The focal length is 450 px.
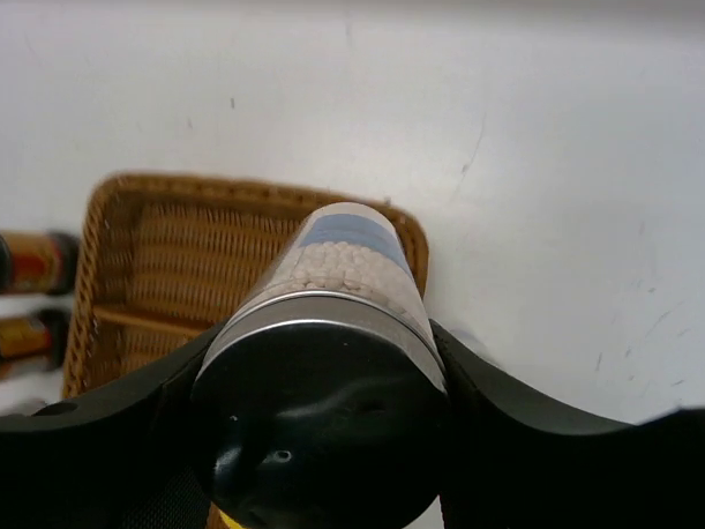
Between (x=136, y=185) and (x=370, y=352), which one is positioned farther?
(x=136, y=185)

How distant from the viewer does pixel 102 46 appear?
44.9 cm

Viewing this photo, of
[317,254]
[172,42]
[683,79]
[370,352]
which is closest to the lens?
[370,352]

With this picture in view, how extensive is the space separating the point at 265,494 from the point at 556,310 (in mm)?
356

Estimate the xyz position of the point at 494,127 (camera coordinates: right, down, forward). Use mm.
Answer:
(124, -119, 396)

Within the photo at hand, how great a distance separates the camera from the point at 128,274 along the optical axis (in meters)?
0.433

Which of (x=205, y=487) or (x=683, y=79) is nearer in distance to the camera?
(x=205, y=487)

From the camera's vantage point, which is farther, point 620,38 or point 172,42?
point 172,42

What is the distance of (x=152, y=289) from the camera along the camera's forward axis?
0.434 metres

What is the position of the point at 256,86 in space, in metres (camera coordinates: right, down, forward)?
(-0.090, -0.167, 0.426)

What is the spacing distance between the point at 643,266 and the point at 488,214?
135 mm

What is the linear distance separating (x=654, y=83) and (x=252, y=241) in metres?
0.371

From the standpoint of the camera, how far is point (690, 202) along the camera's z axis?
1.225 ft

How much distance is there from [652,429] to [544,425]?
25mm

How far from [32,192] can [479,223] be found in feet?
1.460

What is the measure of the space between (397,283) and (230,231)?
32.6cm

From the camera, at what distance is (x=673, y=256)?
0.375 meters

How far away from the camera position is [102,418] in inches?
2.58

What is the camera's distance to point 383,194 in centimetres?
40.9

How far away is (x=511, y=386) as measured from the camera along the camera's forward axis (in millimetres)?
89

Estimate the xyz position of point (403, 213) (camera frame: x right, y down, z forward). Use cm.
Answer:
(3.9, -3.9, 34.9)

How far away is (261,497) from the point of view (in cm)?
8.9

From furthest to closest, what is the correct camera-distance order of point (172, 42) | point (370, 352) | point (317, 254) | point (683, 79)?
1. point (172, 42)
2. point (683, 79)
3. point (317, 254)
4. point (370, 352)
